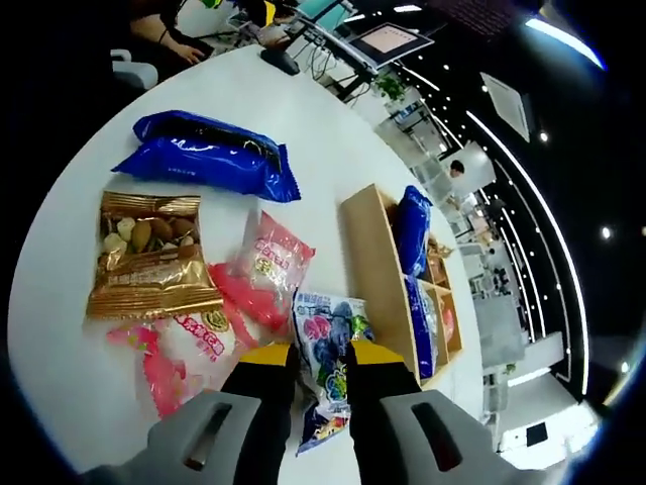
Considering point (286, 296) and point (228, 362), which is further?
point (286, 296)

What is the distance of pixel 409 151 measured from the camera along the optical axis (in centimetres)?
412.3

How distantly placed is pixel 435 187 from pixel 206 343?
302.7cm

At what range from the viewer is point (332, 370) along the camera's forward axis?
0.337 feet

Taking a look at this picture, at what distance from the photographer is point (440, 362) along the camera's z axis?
0.619 feet

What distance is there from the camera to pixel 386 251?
179 millimetres

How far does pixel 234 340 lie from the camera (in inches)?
3.30

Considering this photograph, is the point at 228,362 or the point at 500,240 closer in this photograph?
the point at 228,362

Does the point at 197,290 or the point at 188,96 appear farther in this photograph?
the point at 188,96

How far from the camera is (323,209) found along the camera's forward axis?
207 mm

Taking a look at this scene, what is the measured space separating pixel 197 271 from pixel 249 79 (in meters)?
0.29

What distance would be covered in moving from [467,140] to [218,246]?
6094mm

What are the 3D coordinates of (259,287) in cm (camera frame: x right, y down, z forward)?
(-3.1, 2.1, 10.3)

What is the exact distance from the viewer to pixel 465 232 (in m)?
2.86

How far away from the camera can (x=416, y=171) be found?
9.881ft

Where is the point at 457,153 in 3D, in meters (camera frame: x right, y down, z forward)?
(3.425, -2.324, 4.175)

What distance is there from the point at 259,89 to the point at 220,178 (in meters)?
0.22

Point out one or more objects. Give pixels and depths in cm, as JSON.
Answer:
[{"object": "QQ candy bag", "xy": [328, 349], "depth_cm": 11.1}]
